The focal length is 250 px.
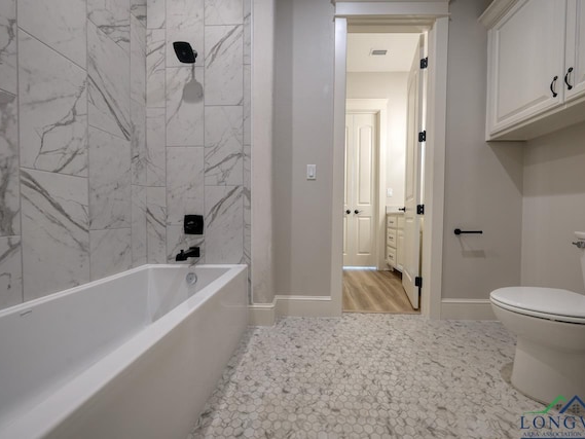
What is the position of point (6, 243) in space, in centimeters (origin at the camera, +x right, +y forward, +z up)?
(-107, 100, -9)

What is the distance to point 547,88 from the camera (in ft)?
4.15

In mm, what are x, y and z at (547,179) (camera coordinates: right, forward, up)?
(1660, 1568, 260)

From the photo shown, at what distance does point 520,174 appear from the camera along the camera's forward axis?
1.74 metres

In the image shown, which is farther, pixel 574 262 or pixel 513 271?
pixel 513 271

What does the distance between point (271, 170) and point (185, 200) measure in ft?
2.08

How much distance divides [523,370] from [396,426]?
649 millimetres

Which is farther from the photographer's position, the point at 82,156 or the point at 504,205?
the point at 504,205

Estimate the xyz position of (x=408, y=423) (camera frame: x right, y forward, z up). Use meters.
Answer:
(0.44, 0.93, -0.77)

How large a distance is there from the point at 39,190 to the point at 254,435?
1300mm

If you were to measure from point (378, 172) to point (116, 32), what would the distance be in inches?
121

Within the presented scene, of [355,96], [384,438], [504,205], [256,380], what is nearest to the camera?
[384,438]

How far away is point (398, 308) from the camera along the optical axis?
2027 millimetres

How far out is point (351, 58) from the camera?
10.6 ft

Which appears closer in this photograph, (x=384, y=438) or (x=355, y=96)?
(x=384, y=438)

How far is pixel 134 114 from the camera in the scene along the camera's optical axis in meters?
1.68

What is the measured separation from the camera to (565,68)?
1163mm

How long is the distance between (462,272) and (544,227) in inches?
22.6

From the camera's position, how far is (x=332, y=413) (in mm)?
984

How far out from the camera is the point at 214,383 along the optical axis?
3.67 feet

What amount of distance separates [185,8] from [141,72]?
53cm

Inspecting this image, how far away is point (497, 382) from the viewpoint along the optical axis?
3.68ft

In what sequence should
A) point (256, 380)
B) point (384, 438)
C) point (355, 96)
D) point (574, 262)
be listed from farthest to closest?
point (355, 96), point (574, 262), point (256, 380), point (384, 438)
